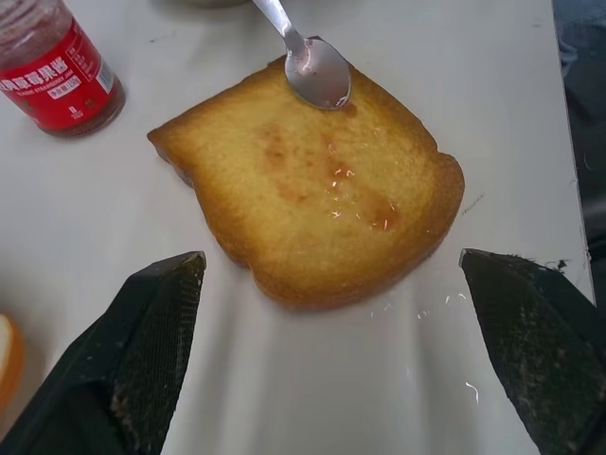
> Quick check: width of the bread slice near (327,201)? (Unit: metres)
0.105
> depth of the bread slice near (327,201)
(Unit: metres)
0.154
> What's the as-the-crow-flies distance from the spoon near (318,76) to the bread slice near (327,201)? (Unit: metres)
0.071
